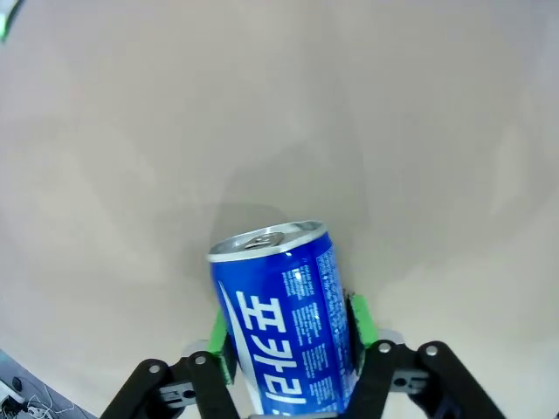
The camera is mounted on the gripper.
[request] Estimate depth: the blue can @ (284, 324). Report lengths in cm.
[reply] Roughly 10.0 cm from the viewpoint.
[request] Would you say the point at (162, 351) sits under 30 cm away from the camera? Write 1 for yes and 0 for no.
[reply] 1
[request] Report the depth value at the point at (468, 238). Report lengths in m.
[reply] 0.159 m from the camera.
